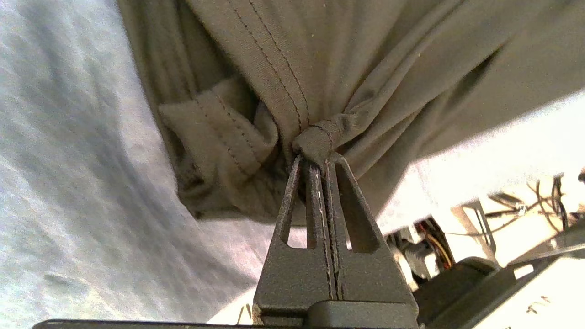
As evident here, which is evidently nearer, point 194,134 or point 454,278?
point 194,134

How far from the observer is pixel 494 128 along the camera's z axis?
19.1 cm

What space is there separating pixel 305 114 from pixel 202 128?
44mm

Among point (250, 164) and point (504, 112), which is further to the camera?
point (504, 112)

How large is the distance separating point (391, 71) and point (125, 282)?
14.1cm

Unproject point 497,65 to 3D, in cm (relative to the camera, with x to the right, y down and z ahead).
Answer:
(12.0, -6.1, 17.3)

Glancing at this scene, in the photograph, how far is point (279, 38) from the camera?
123 mm

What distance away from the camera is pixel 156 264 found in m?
0.111

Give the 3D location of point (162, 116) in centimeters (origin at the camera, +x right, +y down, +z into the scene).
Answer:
(-5.2, -2.1, 11.9)

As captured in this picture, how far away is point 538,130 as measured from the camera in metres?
0.213

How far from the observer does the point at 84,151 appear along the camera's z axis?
10.6cm

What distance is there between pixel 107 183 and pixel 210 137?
0.135 ft

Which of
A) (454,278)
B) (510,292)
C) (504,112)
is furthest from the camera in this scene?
(454,278)

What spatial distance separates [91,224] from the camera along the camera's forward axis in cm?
9.5

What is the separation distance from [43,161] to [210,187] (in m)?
0.059

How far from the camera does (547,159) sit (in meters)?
0.218

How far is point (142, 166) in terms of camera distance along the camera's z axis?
0.127m

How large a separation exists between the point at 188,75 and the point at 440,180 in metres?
0.161

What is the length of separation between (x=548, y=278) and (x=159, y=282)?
34.0 centimetres

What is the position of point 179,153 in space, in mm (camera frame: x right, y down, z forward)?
(-50, -7, 130)

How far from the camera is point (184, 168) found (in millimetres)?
130

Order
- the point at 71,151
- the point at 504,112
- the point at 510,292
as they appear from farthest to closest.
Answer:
the point at 510,292 > the point at 504,112 > the point at 71,151

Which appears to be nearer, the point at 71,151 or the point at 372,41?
the point at 71,151
